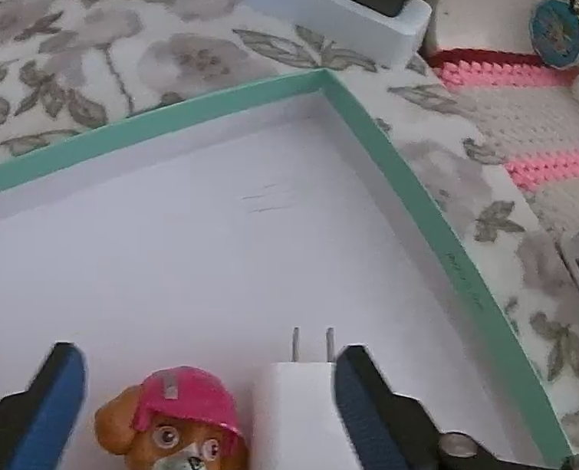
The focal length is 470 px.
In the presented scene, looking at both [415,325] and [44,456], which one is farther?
[415,325]

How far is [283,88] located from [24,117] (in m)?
0.134

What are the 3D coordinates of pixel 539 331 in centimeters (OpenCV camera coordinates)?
(11.3, 4.2, 18.6)

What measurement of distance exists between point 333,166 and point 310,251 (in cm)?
4.5

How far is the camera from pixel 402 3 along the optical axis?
229 mm

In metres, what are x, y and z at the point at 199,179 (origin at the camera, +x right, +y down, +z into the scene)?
(-0.038, -0.024, 0.199)

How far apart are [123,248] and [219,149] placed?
0.063 m

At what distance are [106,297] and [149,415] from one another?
0.063 m

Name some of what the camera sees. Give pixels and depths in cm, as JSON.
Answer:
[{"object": "tray", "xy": [74, 145], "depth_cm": 17.4}, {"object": "pup", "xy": [177, 461], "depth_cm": 11.5}]

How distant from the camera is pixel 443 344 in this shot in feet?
0.579

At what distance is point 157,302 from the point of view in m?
0.170

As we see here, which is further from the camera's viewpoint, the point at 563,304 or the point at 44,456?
the point at 563,304

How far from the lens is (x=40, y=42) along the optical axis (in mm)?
240

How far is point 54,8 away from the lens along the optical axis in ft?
0.846

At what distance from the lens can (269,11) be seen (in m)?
0.269

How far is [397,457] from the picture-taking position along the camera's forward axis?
0.247 ft

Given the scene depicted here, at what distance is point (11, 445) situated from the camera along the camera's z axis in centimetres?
6.6

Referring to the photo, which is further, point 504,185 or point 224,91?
point 504,185
